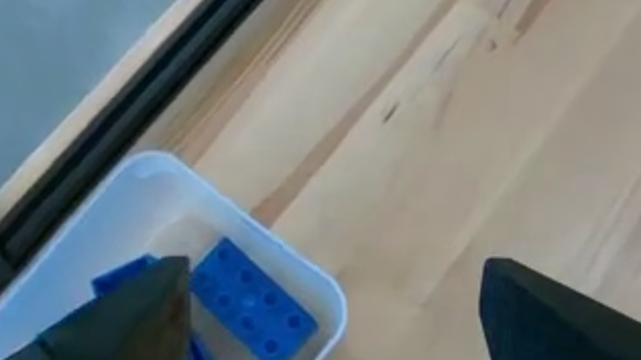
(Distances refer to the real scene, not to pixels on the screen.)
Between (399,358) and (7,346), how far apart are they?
19.2 centimetres

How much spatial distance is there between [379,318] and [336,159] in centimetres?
9.0

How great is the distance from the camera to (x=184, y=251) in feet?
1.167

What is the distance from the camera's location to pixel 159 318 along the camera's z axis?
0.084 m

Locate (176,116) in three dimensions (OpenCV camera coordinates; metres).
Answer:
(-0.086, -0.037, 0.385)

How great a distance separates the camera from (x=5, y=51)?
1.422 metres

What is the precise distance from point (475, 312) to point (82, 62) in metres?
1.255

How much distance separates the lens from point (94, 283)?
1.018 ft

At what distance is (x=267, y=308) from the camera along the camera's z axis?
1.064 ft

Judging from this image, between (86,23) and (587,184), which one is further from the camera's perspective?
(86,23)

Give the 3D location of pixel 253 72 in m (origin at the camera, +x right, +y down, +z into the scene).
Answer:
(-0.041, -0.064, 0.392)

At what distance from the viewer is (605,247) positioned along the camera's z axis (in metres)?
0.348

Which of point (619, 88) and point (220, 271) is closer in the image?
point (220, 271)

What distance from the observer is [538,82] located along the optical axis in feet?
1.247

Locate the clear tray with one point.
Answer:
(304, 283)

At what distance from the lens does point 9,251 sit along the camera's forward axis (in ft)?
1.133

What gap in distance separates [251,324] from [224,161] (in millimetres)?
98

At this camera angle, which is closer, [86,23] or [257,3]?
[257,3]
